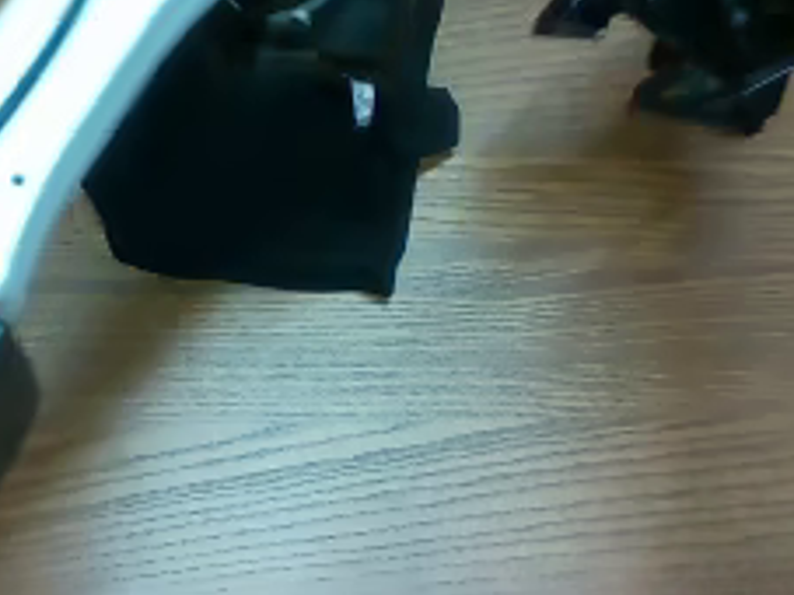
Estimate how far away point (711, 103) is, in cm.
79.2
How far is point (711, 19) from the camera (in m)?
0.75
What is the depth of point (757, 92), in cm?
77.9
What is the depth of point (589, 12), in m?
0.78
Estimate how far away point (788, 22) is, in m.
0.73
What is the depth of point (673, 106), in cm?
84.1
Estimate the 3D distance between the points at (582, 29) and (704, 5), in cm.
5.8
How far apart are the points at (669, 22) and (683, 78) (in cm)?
3.4
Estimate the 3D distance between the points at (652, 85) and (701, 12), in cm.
11.9
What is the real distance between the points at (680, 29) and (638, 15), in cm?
2.6
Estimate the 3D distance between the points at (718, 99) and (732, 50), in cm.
3.9
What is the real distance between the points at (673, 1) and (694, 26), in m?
0.02
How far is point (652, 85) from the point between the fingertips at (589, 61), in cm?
3.7
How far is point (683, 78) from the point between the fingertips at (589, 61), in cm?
8.9
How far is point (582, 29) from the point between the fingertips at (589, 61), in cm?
9.3
